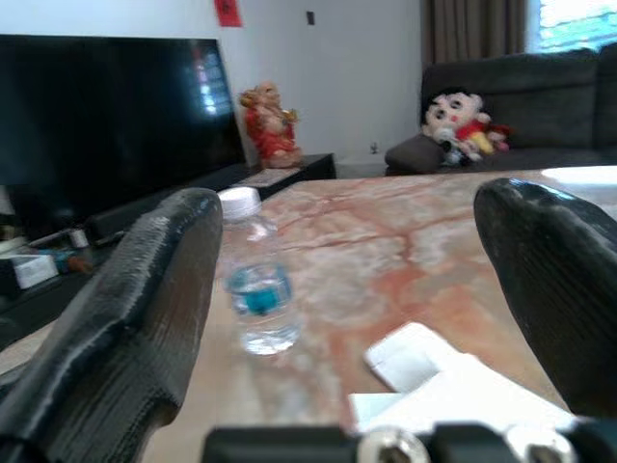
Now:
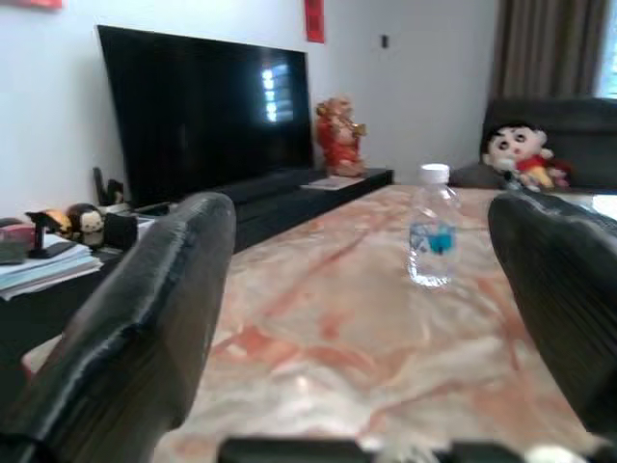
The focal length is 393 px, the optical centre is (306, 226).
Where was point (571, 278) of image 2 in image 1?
on the gripper
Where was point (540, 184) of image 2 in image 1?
[480, 150]
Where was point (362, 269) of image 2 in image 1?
hidden
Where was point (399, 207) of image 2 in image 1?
[294, 215]
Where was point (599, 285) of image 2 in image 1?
on the gripper
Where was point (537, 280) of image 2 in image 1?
on the gripper
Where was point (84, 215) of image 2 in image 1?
out of view
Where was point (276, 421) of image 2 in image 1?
out of view
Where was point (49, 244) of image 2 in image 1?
out of view
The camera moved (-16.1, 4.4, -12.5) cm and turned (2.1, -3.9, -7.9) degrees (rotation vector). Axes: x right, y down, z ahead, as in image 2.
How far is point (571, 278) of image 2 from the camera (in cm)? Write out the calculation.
In image 1: it moves with the camera, so can't triangulate
Depth ~ 6.8 cm
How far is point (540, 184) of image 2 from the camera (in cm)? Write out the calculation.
In image 1: (480, 150)
Lens distortion: small
Without the rotation = (480, 150) rotated by (-2.1, 3.9, 7.9) degrees = (520, 190)
Disparity in x = 520 - 540 = -20 px
Pixels from centre = 520 - 306 = 214 px
Depth = (focal length * move right - pixels from centre * move ahead) / disparity = (393 * (-16.1) - 214 * (-12.5)) / (-20) = (-6327.3 - (-2675)) / (-20) = -3652.3 / (-20) = 182.6 cm
